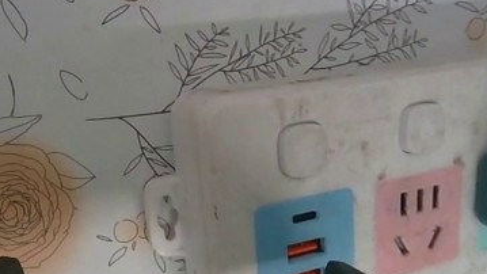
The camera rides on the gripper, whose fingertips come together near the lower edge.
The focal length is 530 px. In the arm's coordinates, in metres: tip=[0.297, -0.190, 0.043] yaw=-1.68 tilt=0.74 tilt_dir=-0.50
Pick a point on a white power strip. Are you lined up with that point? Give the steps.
White power strip: at (423, 124)
Going straight down, the gripper lands at: (142, 241)
Offset right in the picture ≈ 0.082 m
Offset up in the picture ≈ 0.038 m
Picture right, in the arm's axes = (cos(yaw), sin(yaw)) = (cos(-1.68), sin(-1.68)) = (-0.109, -0.994)
Picture up, in the arm's axes = (-sin(yaw), cos(yaw)) = (0.994, -0.109)
Move = offset right · picture right + offset up · picture up = 0.082 · (-0.109, -0.994) + 0.038 · (0.994, -0.109) = (0.029, -0.086) m
Goal = tip + move = (0.297, -0.190) + (0.029, -0.086) = (0.326, -0.276) m
Distance to move = √(0.029² + (-0.086)²) = 0.091 m
Lined up (within 0.02 m)? 0.091 ≥ 0.02, so no
